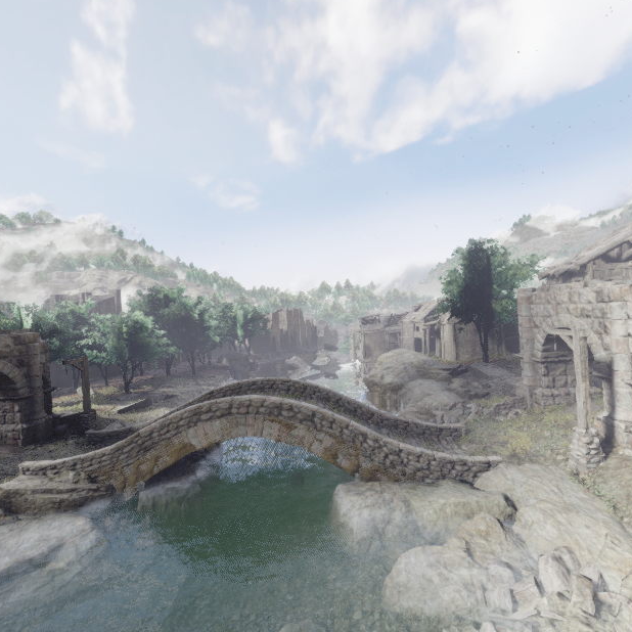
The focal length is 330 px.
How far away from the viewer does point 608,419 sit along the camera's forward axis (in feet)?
40.8

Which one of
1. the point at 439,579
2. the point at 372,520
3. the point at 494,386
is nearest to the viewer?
the point at 439,579

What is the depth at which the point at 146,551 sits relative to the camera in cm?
1205

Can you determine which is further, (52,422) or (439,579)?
(52,422)

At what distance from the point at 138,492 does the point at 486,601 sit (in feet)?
45.3

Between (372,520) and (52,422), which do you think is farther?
(52,422)

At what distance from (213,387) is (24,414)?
21.5m

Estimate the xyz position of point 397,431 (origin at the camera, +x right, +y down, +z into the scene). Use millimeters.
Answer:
(4184, 5954, 16894)

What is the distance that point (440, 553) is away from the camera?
30.6 ft

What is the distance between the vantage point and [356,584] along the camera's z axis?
9668mm

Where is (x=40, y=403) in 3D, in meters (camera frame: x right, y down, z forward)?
(-16.09, 5.13, 19.18)

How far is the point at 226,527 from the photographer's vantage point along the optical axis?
13.3 metres

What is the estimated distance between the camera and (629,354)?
1191cm

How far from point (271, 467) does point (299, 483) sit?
116 inches

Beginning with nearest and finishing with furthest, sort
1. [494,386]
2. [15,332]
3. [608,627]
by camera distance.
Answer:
[608,627] < [15,332] < [494,386]

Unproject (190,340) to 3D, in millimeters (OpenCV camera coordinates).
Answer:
(-17539, 3436, 45859)

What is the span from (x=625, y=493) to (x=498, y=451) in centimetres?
478

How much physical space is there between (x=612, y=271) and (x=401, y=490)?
862 inches

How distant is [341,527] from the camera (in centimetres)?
1185

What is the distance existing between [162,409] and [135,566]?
60.8 ft

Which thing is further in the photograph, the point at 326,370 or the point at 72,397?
the point at 326,370

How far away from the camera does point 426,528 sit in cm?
1077

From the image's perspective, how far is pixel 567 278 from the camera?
24769mm
